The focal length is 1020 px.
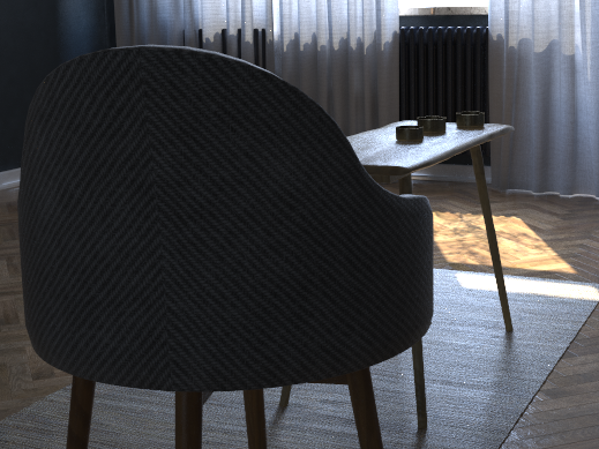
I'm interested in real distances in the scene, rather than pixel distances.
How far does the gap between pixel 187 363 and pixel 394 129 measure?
1.28 m

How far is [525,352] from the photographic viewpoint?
8.24 ft

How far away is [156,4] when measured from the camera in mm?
5325

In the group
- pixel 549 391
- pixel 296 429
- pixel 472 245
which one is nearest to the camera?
pixel 296 429

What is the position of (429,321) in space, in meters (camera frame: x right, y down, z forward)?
(0.20, 0.15, 1.57)

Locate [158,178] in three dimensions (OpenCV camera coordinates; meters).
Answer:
(-0.18, -0.06, 1.29)

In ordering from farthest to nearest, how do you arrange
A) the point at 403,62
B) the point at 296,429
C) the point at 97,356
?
the point at 403,62 → the point at 296,429 → the point at 97,356

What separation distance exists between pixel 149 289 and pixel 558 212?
120 inches

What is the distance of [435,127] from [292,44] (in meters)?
2.66

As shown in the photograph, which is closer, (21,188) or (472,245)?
(21,188)

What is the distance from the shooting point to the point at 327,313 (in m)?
1.38

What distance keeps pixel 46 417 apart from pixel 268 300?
1.05 metres

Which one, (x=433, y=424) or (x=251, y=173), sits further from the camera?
(x=433, y=424)

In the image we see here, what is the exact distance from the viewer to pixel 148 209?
1305 millimetres

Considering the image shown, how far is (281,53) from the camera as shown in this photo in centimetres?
498

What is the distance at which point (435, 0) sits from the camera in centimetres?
479

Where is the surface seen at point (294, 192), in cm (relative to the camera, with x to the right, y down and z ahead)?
(-1, -4, 131)

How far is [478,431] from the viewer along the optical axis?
2.07m

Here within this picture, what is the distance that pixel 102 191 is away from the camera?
1.32m

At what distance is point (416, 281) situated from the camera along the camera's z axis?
1.49m

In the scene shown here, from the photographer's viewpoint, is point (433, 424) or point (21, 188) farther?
point (433, 424)

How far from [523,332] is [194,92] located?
1649 millimetres

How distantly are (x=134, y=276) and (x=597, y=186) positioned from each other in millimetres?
3406
